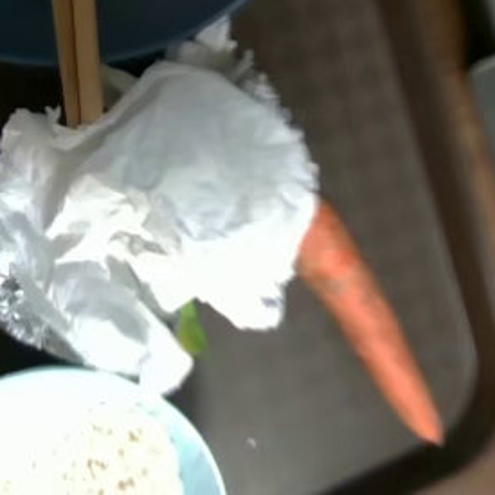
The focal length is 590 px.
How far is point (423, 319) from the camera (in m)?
0.277
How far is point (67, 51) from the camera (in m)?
0.185
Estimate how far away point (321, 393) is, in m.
0.262
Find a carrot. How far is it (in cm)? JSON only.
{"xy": [335, 270], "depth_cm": 23.7}
